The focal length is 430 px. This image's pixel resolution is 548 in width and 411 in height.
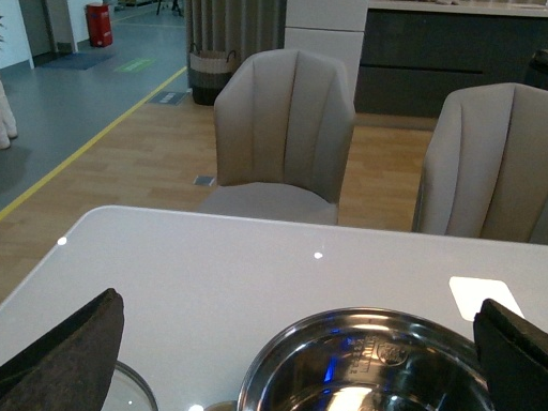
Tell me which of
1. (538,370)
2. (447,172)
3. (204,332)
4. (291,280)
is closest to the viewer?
(538,370)

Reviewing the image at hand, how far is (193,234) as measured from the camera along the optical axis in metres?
0.761

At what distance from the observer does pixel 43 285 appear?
2.054 feet

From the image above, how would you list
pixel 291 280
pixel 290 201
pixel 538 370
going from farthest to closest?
pixel 290 201
pixel 291 280
pixel 538 370

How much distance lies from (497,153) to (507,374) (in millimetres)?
1220

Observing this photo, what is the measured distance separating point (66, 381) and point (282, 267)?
621 millimetres

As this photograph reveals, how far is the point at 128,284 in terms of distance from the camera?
0.638 metres

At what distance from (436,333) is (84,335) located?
354 millimetres

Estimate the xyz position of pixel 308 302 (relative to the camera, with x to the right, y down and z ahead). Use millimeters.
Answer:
(50, 141, 618)

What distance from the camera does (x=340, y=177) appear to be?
1.443 meters

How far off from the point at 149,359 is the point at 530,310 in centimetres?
53.8

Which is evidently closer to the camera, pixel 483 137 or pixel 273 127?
pixel 483 137

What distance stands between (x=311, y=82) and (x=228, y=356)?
111.9 cm

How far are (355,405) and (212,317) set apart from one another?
24.4 centimetres

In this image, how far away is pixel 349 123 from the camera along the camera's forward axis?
4.449 feet

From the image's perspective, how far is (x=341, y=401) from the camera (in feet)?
1.316

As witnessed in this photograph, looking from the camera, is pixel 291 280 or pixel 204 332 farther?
pixel 291 280

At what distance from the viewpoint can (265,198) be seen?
4.913ft

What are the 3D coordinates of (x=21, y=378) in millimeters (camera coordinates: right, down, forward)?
(-41, 28, 67)

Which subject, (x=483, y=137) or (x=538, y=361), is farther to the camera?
(x=483, y=137)

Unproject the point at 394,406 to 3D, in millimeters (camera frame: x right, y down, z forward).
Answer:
(114, 190, 400)

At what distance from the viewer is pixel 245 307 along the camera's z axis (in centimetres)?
60.3

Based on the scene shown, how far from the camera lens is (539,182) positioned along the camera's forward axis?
115.3cm
